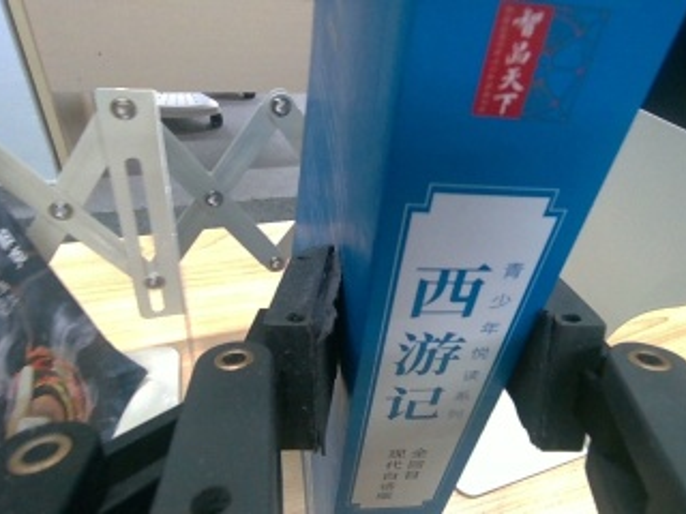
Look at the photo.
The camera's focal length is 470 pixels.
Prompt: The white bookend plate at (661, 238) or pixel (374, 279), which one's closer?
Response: pixel (374, 279)

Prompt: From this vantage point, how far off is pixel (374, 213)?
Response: 6.5 centimeters

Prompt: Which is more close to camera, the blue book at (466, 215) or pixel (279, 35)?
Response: the blue book at (466, 215)

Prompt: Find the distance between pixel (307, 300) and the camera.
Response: 8.1 centimeters

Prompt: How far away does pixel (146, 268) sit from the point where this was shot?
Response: 25.4 centimeters

